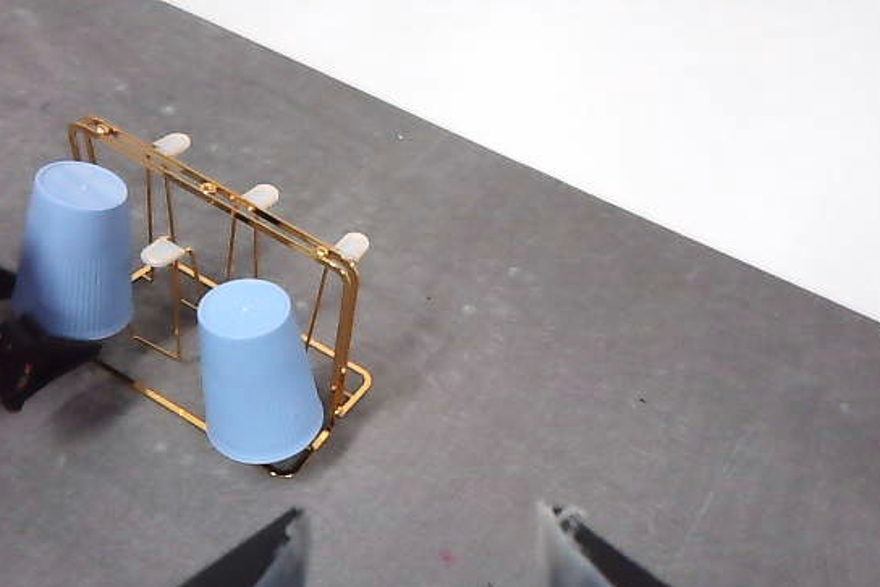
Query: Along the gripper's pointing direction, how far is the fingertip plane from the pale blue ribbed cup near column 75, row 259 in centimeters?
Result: 34.2 cm
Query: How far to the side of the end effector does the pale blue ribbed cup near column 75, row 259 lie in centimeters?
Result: left: 22.7 cm
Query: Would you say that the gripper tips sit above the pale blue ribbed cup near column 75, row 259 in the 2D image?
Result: no
